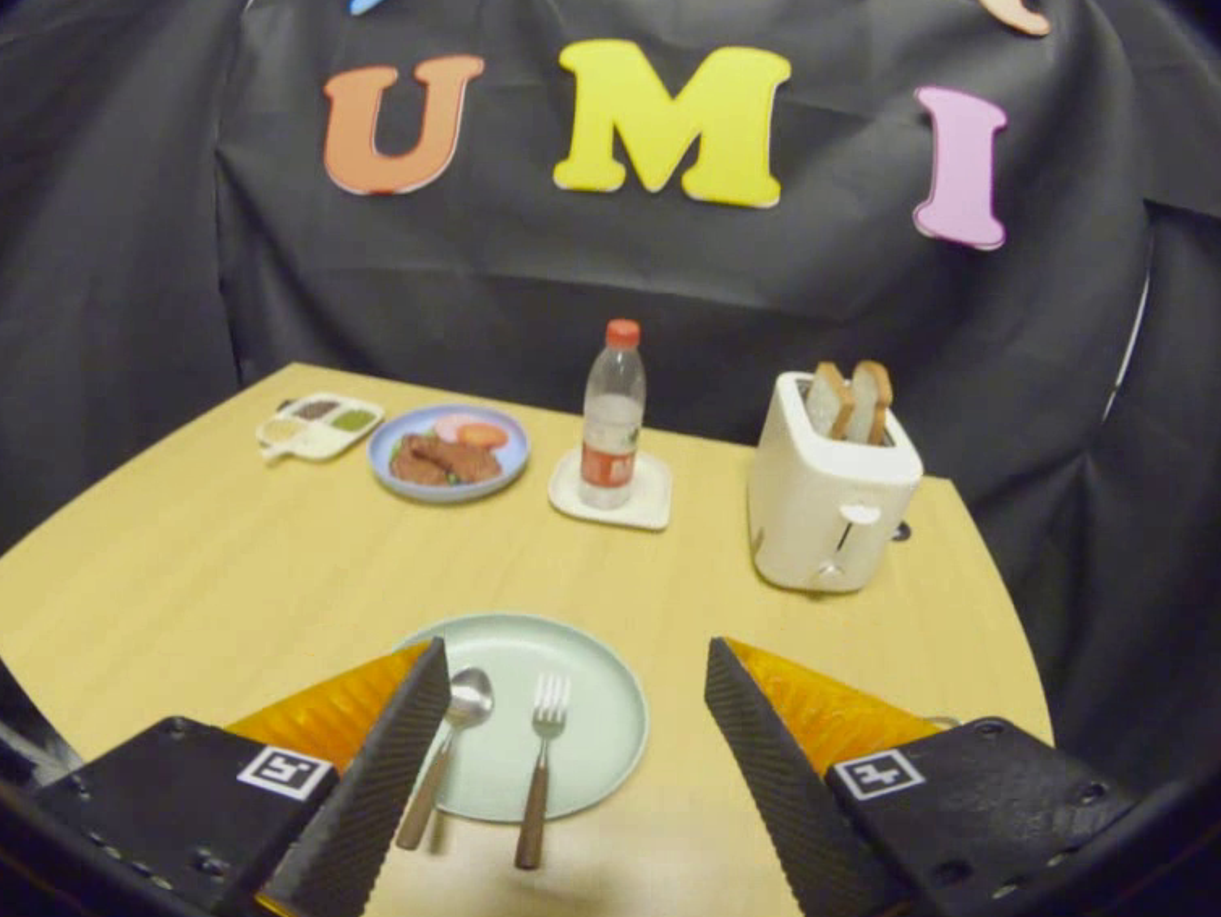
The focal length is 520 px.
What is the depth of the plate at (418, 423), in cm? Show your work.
Real span: about 20.1 cm
Edges: (368, 453), (528, 453)
Apparent span = 528 - 368 = 160 px
Distance from the camera = focal length * real span / apparent span = 520 * 20.1 / 160 = 65.3 cm
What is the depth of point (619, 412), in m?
0.512
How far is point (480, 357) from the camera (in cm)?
87.3
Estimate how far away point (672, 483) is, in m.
0.637
